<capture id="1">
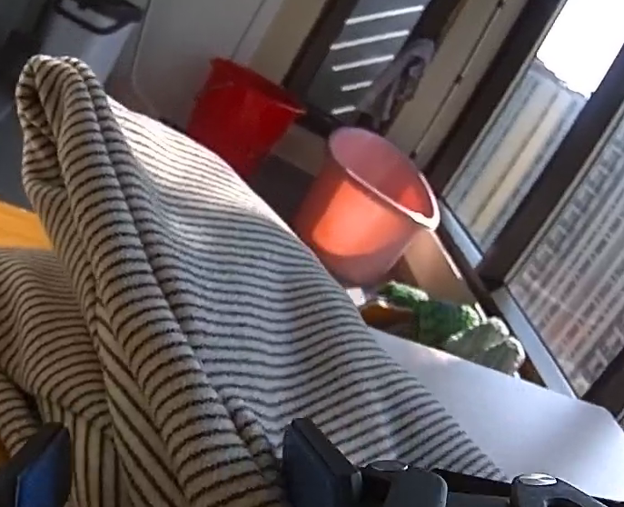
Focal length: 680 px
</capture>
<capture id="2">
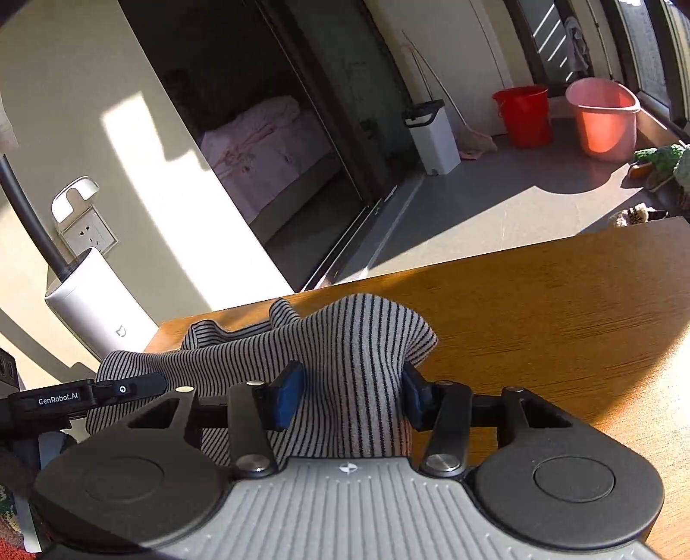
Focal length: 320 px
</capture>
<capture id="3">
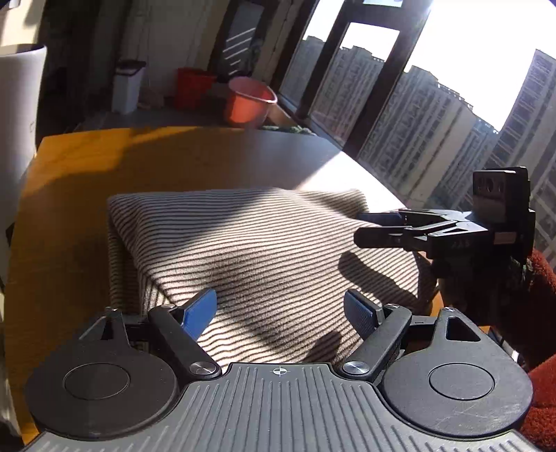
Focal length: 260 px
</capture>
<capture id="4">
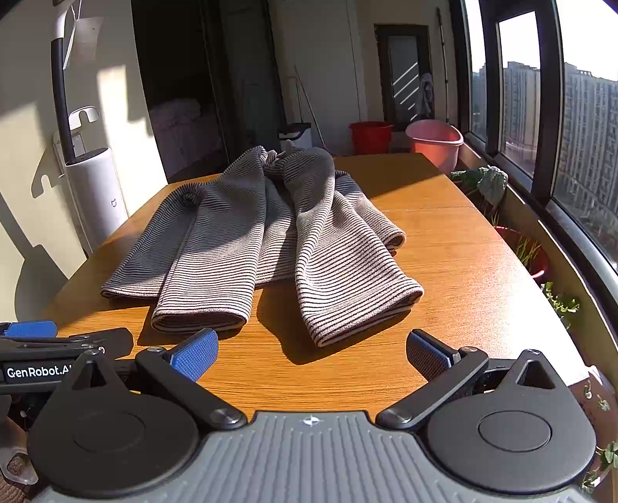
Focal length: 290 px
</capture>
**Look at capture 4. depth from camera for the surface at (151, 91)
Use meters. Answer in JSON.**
{"estimate_m": 1.46}

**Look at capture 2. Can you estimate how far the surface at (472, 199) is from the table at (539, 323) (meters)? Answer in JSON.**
{"estimate_m": 1.30}

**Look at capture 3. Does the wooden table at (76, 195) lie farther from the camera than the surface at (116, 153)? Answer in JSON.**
{"estimate": false}

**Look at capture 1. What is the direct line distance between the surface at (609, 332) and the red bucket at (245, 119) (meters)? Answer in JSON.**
{"estimate_m": 1.17}

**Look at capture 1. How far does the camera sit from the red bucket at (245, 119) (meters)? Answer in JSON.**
{"estimate_m": 1.98}

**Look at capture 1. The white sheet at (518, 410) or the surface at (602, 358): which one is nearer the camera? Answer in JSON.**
{"estimate": "white sheet at (518, 410)"}

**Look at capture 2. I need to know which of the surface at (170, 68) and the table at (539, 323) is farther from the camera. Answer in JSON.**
{"estimate": "surface at (170, 68)"}

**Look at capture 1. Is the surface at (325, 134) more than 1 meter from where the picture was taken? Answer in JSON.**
{"estimate": true}

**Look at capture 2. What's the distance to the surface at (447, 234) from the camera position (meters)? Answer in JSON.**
{"estimate_m": 1.20}

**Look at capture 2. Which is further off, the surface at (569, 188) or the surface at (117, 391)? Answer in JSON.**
{"estimate": "surface at (569, 188)"}

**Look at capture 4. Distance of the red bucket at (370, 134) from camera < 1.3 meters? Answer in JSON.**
{"estimate": false}

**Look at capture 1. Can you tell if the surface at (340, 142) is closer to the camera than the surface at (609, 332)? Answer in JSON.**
{"estimate": false}

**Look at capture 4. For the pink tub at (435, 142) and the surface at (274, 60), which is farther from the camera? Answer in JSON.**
{"estimate": "surface at (274, 60)"}

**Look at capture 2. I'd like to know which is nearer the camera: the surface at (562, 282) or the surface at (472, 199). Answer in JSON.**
{"estimate": "surface at (562, 282)"}

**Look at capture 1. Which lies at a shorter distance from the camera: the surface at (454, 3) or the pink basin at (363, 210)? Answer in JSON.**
{"estimate": "pink basin at (363, 210)"}

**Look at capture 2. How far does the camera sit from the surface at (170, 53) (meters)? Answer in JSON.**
{"estimate_m": 1.04}

